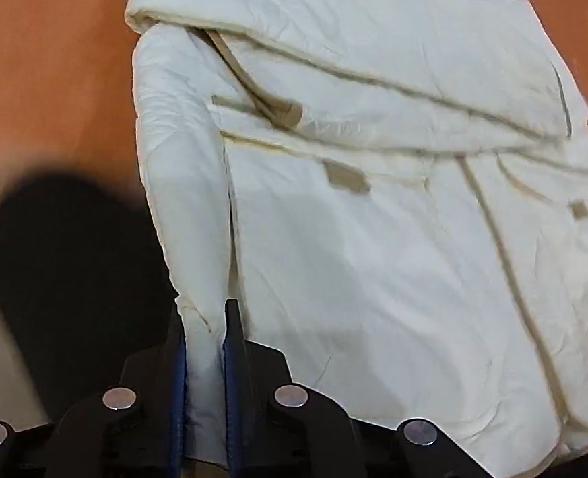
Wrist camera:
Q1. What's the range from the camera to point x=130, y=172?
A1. Roughly 255 mm

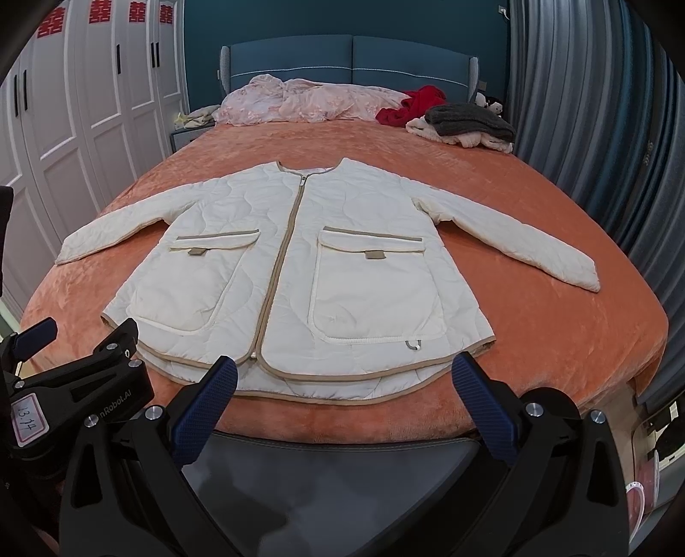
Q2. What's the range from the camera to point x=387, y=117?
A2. Roughly 1245 mm

